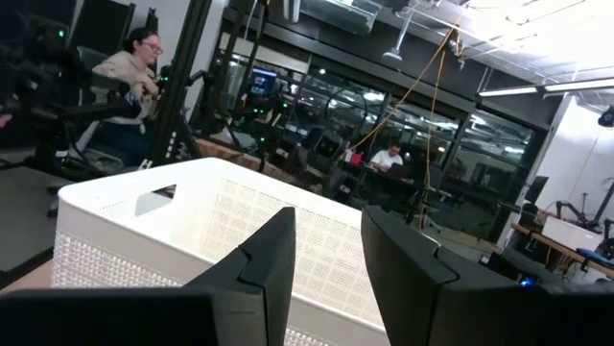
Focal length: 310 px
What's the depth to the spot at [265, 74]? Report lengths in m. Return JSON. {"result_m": 3.00}
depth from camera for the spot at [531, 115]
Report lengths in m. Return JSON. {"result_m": 4.12}
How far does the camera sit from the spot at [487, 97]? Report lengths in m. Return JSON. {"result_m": 4.14}
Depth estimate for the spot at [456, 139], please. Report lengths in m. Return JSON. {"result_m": 4.23}
